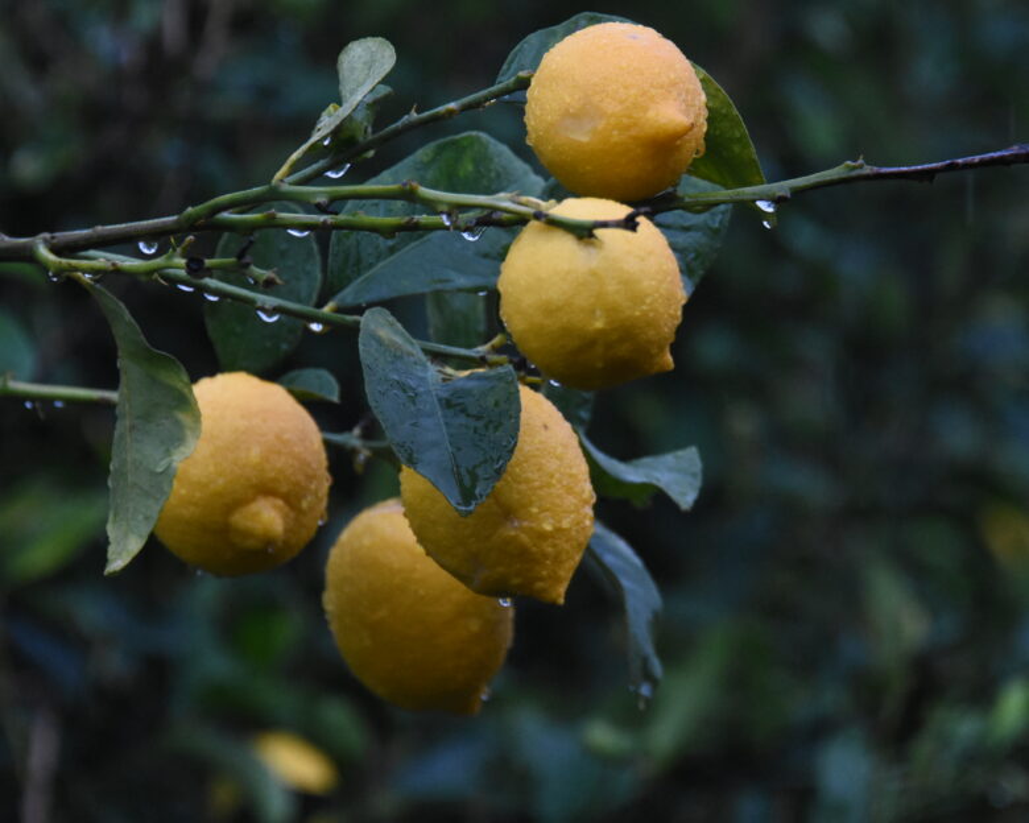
Estimate how far from the lens the cluster of lemon near (545, 488) is.
a. 66 cm
b. 122 cm
a
Estimate how far from the lens the lemon with water droplets near (513, 513) is.
a. 66 cm
b. 101 cm
a
Estimate how far from the lens the lemon near (410, 617) is.
a. 75 cm
b. 42 cm
c. 13 cm
d. 23 cm
a
